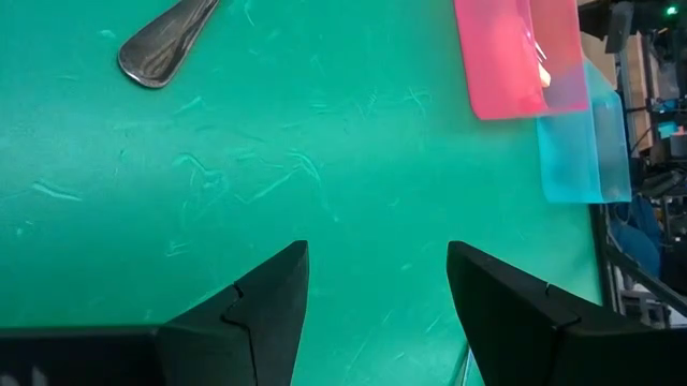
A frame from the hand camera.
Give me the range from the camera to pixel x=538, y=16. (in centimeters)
44.1
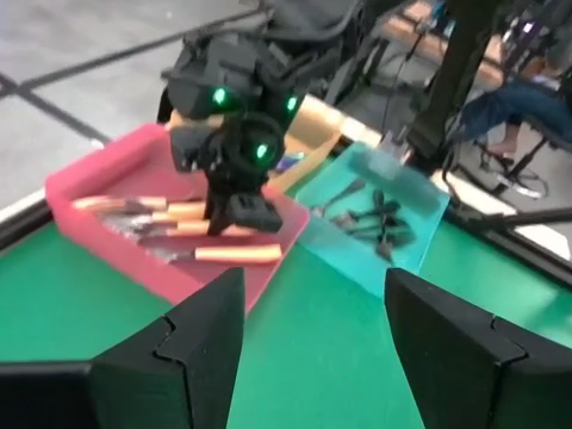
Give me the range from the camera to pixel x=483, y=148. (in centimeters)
246.6
